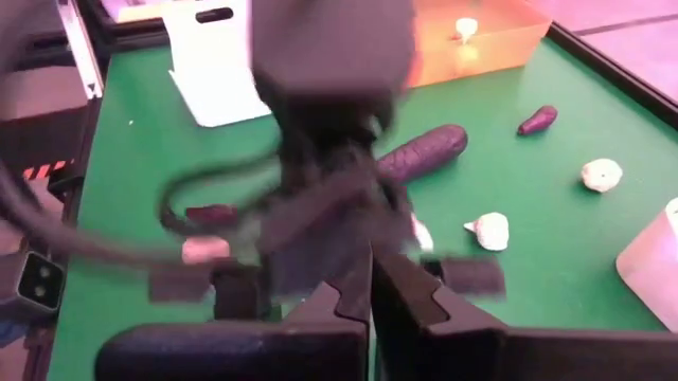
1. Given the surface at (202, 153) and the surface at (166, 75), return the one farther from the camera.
the surface at (166, 75)
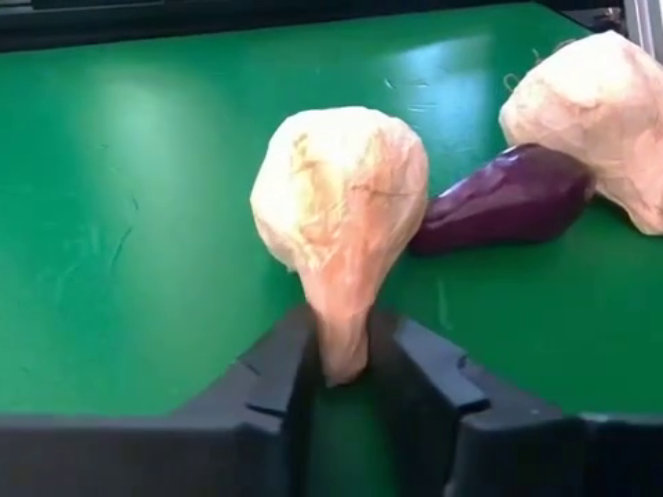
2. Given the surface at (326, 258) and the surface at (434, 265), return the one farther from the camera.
the surface at (434, 265)
